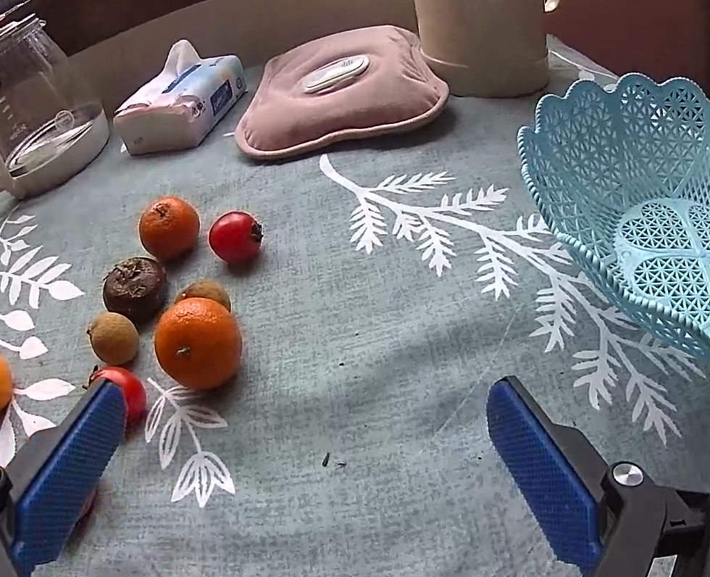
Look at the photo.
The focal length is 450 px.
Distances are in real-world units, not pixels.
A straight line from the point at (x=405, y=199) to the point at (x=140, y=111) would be 27.4 cm long.
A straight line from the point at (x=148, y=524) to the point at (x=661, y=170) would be 32.6 cm long.
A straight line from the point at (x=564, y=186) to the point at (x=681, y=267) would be 7.7 cm long.
